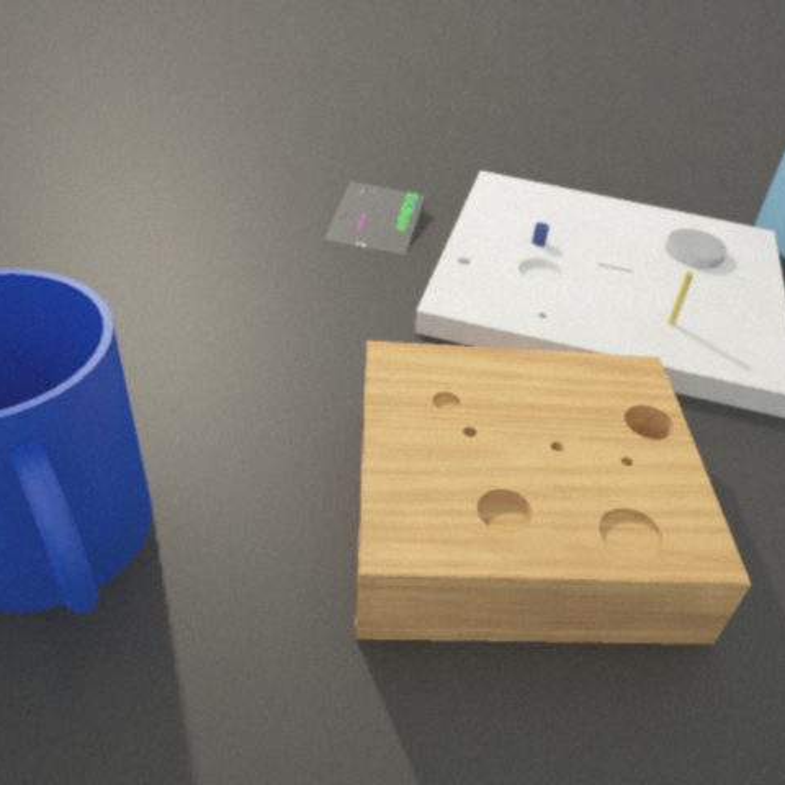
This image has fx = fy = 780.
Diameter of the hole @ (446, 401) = 1.3 cm
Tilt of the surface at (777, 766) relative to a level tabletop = 0 degrees
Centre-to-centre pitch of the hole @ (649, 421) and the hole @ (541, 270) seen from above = 16.4 cm
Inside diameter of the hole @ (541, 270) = 3.0 cm
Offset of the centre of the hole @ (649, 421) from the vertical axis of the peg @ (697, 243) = 21.5 cm
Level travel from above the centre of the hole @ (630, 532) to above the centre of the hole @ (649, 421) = 6.8 cm
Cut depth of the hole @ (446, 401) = 0.4 cm
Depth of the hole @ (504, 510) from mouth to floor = 0.6 cm
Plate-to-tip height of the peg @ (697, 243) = 0.7 cm
